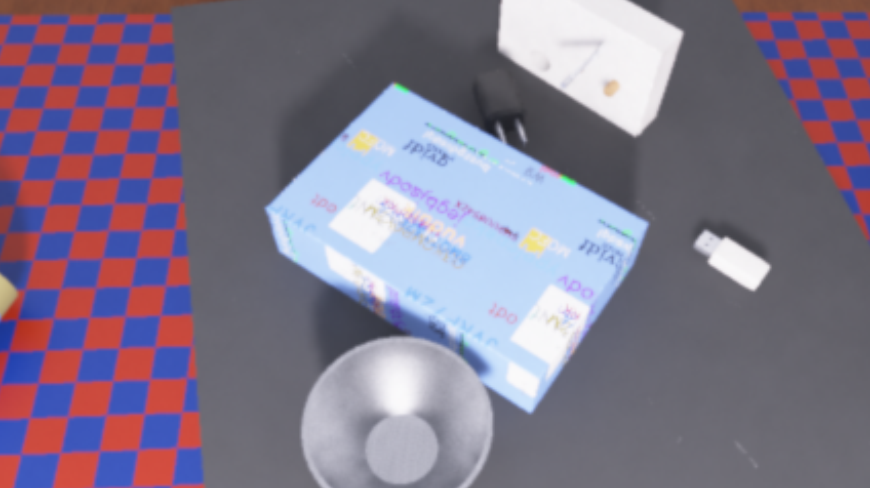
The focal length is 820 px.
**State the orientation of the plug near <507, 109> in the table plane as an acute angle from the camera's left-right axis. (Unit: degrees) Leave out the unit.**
77

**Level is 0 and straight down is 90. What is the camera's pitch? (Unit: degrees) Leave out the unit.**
58

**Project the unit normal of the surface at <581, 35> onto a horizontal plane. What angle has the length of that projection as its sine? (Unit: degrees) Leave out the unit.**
90

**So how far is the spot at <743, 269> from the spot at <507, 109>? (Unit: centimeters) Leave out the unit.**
17.1

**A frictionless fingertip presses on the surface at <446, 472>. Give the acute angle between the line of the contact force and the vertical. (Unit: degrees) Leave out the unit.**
54

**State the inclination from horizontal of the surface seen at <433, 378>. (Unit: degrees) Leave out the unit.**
57

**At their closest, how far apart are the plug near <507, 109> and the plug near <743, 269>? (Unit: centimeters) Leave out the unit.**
12.0

